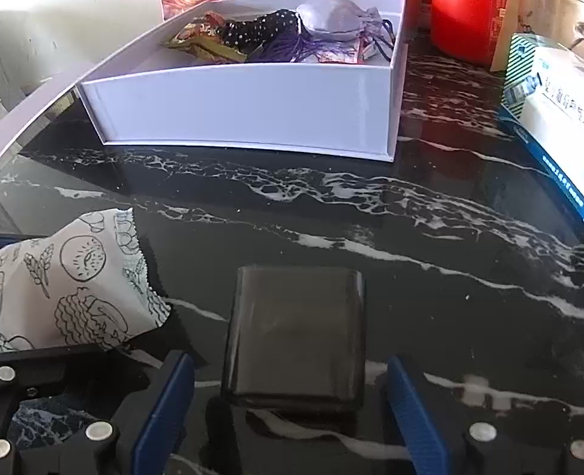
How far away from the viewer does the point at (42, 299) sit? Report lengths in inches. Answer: 4.7 inches
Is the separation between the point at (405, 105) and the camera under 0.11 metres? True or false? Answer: false
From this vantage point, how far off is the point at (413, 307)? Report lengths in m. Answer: 0.148 metres
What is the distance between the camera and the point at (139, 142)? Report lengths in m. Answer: 0.259 metres
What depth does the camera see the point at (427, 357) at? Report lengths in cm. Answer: 13.2 centimetres
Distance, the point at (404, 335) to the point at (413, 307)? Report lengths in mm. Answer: 14 millimetres
